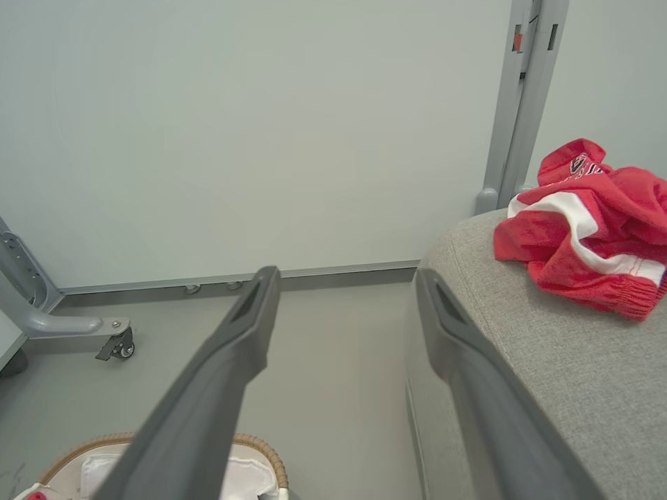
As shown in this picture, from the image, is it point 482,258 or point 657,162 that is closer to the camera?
point 482,258

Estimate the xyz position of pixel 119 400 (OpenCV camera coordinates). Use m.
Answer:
(-0.391, 0.275, 0.612)

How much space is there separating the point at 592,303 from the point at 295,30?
1.629 feet

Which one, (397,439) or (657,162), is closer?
(397,439)

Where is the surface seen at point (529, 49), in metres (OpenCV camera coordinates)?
(0.301, -0.309, 0.510)

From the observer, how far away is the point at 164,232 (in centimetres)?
68.6

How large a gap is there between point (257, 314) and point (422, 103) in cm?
55.1

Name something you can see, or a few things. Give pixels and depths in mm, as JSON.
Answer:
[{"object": "seat", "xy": [621, 375], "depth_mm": 198}, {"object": "garment", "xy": [613, 230], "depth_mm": 232}]

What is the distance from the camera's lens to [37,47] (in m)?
0.485

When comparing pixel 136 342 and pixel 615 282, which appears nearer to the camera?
pixel 615 282

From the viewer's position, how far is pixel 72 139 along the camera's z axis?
571 millimetres

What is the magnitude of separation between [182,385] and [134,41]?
23.44 inches

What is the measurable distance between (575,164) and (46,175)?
2.636 ft

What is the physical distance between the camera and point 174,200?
0.643 metres

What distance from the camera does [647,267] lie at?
215 mm

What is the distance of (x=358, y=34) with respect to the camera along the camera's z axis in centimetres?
49.2

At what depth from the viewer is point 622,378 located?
19.7 centimetres

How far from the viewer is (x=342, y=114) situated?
557 millimetres
